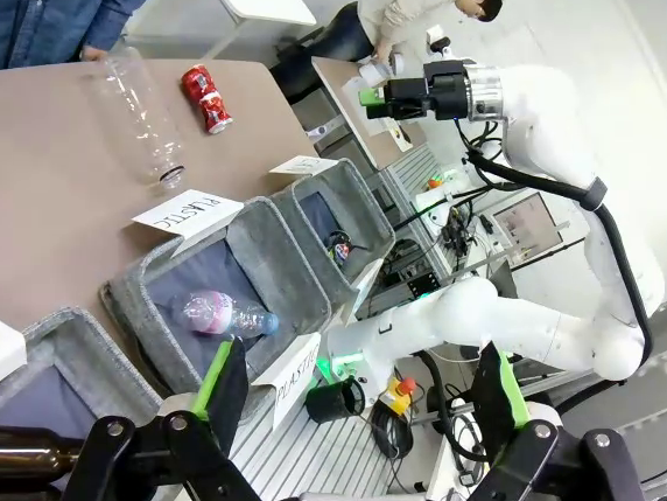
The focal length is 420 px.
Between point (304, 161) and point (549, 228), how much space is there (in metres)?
2.447

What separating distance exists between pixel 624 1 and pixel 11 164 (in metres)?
3.907

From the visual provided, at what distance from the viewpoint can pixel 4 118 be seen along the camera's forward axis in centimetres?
41.5

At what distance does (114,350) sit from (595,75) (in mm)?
3685

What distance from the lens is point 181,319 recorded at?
544 millimetres

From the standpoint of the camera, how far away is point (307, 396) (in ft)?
2.923

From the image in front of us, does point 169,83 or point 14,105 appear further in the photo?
point 169,83

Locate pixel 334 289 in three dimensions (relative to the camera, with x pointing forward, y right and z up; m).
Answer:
(0.725, 0.001, -0.066)

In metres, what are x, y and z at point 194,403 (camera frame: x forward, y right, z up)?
(0.104, -0.037, -0.041)

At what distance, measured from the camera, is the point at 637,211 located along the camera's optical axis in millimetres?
2980

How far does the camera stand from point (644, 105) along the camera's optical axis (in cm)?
266.3

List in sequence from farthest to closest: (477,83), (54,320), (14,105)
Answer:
(477,83) > (14,105) > (54,320)

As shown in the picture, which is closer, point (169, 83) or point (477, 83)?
point (477, 83)

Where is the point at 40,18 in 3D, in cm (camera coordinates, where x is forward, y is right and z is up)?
(45.6, -44.1, 35.1)

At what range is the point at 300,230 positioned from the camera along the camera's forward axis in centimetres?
70.8

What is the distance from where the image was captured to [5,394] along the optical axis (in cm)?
31.7

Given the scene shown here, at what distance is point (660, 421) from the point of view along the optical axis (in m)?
2.042

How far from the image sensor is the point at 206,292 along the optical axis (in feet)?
1.919

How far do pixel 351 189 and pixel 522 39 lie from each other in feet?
9.670

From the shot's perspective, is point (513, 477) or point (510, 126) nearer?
point (513, 477)

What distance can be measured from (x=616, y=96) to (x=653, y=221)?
1.122 metres

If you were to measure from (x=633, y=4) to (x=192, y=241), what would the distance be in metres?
3.757

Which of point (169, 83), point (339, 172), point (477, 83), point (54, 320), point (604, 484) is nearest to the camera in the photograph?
point (604, 484)
